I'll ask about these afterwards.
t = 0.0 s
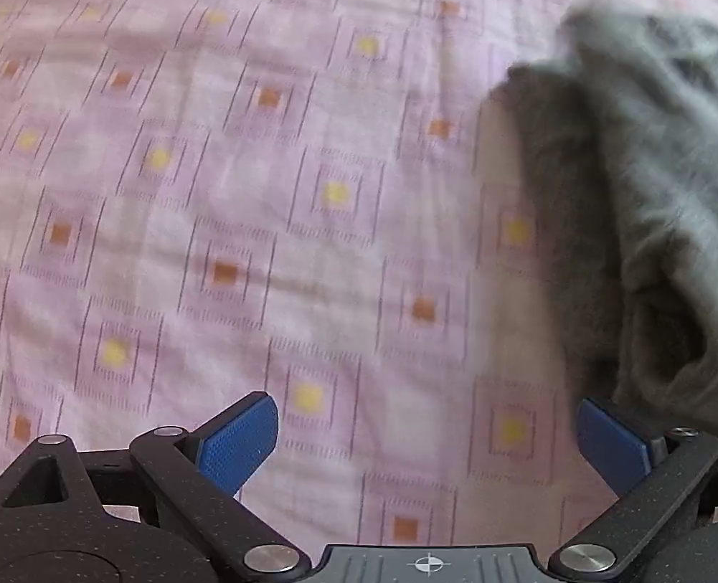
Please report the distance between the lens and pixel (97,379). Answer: 209 millimetres
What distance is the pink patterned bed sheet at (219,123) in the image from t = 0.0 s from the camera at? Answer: 246 millimetres
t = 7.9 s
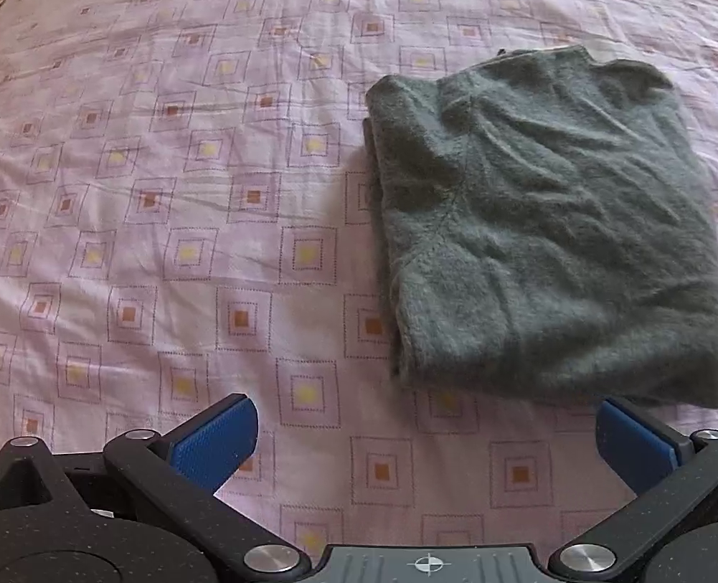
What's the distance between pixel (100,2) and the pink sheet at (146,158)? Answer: 276 millimetres
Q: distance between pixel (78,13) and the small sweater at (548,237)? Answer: 552 millimetres
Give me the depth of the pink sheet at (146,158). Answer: 380 millimetres
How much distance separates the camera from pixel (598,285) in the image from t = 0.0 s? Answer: 226 millimetres
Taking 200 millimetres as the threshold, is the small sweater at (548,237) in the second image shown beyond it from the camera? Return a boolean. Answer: true
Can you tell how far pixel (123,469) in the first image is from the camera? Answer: 89 millimetres
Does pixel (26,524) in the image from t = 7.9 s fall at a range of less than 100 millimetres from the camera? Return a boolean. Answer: true
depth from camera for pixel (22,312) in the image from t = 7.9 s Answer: 341 millimetres
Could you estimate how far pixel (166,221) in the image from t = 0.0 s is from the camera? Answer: 231 millimetres
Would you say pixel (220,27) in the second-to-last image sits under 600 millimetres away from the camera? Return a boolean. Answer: true
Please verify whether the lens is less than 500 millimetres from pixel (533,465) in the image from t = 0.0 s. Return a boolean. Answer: true
